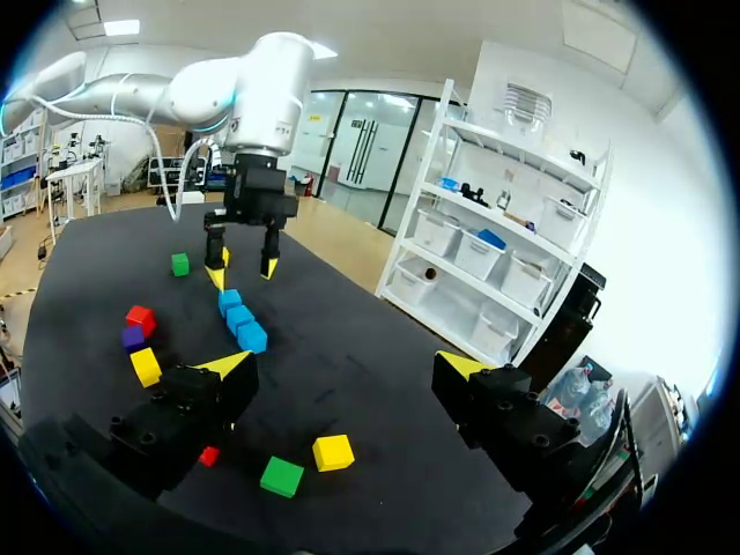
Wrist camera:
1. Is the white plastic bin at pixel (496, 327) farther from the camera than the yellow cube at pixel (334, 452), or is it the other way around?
the white plastic bin
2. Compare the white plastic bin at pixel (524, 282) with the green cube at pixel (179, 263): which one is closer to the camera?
the green cube
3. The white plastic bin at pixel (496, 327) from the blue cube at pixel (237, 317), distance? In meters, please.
approximately 1.482 meters
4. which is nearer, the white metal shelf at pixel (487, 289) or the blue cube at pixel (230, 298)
the blue cube
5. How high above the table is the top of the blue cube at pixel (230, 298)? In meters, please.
approximately 0.030 meters
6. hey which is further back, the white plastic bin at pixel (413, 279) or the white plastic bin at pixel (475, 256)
the white plastic bin at pixel (413, 279)
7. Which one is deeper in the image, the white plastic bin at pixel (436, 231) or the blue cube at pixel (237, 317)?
the white plastic bin
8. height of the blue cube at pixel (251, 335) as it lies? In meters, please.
approximately 0.030 meters
